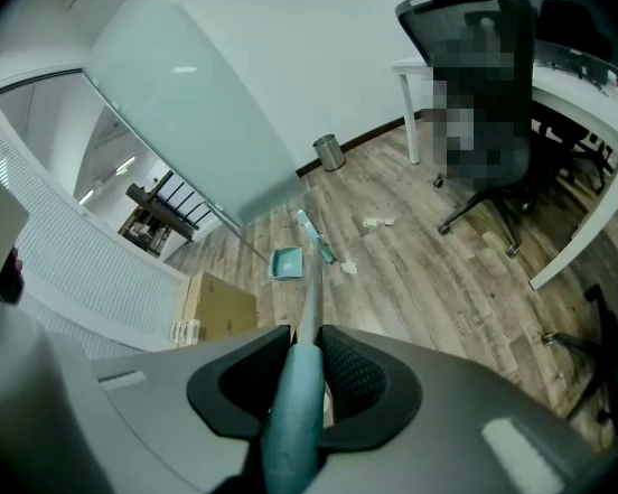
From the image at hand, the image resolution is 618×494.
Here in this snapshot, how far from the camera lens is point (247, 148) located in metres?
1.245

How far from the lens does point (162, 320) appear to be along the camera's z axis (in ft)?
2.409

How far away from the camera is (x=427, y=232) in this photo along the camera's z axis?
83.4 centimetres

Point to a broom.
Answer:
[291,416]

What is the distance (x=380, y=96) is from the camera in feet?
4.163

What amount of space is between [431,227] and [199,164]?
184.5 cm

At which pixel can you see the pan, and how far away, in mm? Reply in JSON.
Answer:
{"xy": [286, 260], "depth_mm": 1223}

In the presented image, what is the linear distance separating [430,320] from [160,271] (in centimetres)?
146.6

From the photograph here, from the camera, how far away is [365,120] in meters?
1.449

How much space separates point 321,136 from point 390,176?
0.839 meters

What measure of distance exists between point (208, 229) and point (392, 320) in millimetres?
2487

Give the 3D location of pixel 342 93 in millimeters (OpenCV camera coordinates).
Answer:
(313, -1437, 1232)

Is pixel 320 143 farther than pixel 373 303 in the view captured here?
Yes

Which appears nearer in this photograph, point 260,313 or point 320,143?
point 260,313

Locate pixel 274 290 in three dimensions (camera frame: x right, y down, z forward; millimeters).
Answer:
(-236, 303, 1134)

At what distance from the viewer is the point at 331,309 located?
2.874 ft

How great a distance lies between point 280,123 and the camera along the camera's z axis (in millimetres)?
1377

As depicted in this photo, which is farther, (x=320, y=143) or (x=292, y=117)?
(x=320, y=143)

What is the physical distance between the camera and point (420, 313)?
2.163 feet
